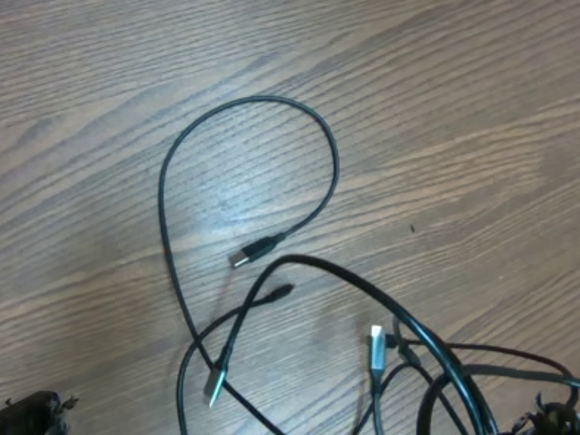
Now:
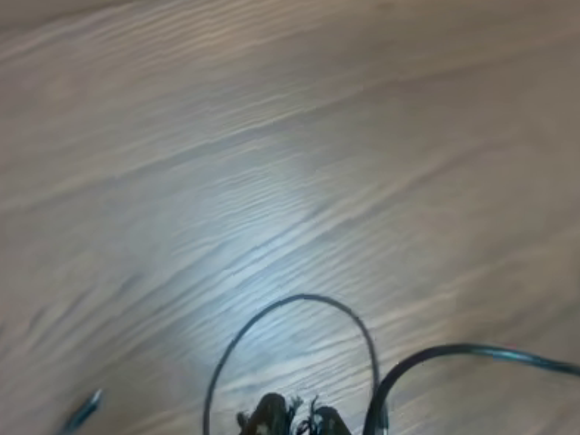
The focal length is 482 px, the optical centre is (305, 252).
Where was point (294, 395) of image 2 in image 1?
[221, 266]
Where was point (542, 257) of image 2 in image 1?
[509, 138]
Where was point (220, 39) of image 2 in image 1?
out of view
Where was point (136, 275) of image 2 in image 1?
[42, 120]
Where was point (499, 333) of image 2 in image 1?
[450, 217]
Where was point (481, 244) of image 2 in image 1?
[444, 117]
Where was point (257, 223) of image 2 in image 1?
[188, 70]
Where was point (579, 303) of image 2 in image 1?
[540, 191]
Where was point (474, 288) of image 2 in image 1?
[430, 166]
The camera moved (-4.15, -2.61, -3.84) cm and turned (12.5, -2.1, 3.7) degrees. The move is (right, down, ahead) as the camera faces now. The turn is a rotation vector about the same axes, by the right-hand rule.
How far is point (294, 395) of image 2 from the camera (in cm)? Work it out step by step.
In image 1: (221, 266)
Lens distortion: small
With the camera's turn undone = (221, 266) rotated by (-12.5, 2.1, -3.7) degrees = (241, 378)
Parallax in x = 241 - 294 = -53 px
Pixels from centre = 241 - 305 = -64 px
Depth = (focal length × move right - pixels from centre × move ahead) / parallax = (482 × (-4.15) - (-64) × (-3.84)) / (-53) = (-2000.3 - 245.76) / (-53) = -2246.06 / (-53) = 42.4 cm
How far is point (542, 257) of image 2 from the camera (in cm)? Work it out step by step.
In image 1: (509, 138)
Lens distortion: small
With the camera's turn undone = (509, 138) rotated by (-12.5, 2.1, -3.7) degrees = (519, 231)
Parallax in y = 231 - 257 = -26 px
Pixels from centre = 231 - 252 = -21 px
Depth = (focal length × move down - pixels from centre × move ahead) / parallax = (482 × (-2.61) - (-21) × (-3.84)) / (-26) = (-1258.02 - 80.64) / (-26) = -1338.66 / (-26) = 51.5 cm
